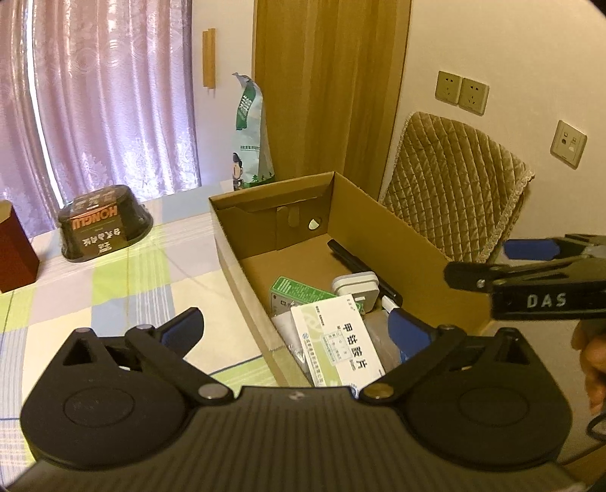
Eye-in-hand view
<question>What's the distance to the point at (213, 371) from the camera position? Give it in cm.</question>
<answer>31.0</answer>
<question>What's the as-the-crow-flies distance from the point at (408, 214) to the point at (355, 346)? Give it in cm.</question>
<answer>65.7</answer>
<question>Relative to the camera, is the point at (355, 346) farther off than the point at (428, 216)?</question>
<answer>nope</answer>
